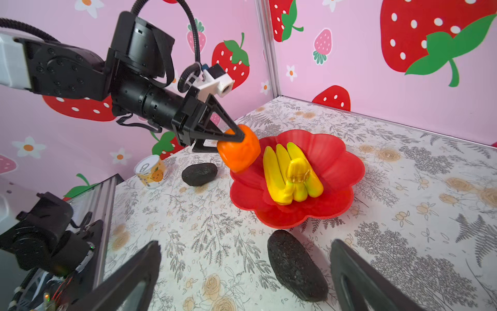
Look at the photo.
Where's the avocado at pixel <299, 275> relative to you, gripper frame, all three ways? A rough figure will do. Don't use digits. sixty-eight millimetres right / one hundred thirty-seven millimetres down / sixty-four millimetres forward
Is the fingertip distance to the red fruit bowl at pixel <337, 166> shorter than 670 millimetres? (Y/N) Y
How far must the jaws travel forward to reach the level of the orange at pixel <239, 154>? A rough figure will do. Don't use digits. one hundred seventy-five millimetres
